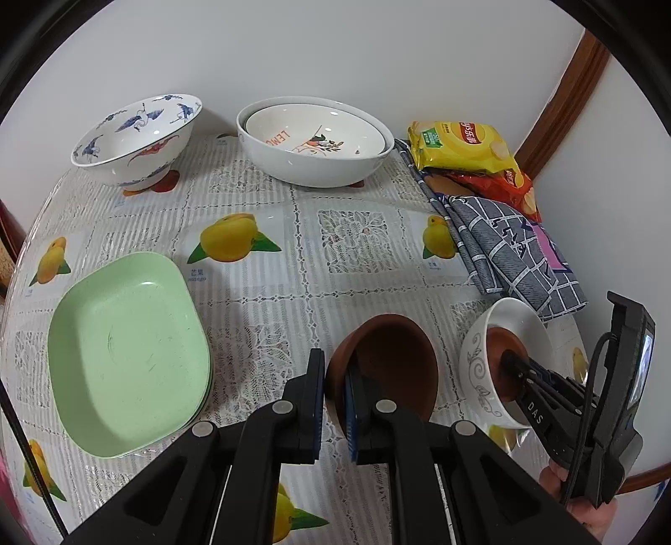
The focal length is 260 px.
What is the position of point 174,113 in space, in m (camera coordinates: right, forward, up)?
(-0.220, 0.248, 0.251)

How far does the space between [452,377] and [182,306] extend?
239 millimetres

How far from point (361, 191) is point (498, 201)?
0.852ft

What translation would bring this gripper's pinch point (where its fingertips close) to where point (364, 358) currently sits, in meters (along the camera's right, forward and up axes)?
(0.018, 0.006, -0.001)

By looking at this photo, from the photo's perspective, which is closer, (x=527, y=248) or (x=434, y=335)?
(x=434, y=335)

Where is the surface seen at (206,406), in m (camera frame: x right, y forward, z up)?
(-0.092, 0.162, -0.084)

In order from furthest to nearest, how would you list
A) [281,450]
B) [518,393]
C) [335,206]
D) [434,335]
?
[335,206], [434,335], [518,393], [281,450]

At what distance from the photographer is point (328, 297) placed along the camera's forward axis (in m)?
0.229

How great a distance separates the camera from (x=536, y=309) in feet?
0.691

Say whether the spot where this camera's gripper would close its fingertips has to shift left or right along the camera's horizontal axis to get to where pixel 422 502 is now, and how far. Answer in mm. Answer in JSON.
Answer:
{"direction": "right", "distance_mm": 21}

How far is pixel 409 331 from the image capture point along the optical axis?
0.427 ft

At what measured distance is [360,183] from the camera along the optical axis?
323 millimetres

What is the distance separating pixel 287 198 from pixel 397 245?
0.135 m

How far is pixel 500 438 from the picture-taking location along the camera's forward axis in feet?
0.633

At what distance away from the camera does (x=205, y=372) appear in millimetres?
138

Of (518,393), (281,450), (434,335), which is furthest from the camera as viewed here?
(434,335)

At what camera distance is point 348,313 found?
0.225 m

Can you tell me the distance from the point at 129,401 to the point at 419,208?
0.383 meters

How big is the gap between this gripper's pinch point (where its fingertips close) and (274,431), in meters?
0.066

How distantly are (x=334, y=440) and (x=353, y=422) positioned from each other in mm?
120

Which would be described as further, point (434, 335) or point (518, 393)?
point (434, 335)

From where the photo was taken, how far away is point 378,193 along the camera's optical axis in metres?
0.321

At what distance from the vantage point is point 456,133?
32.4 centimetres

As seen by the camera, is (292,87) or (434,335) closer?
(434,335)

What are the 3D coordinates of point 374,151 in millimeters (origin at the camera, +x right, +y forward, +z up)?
(56, 295, 181)

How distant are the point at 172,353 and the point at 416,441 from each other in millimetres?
172

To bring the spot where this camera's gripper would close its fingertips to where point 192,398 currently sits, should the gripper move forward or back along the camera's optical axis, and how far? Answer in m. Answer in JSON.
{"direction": "forward", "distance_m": 0.019}
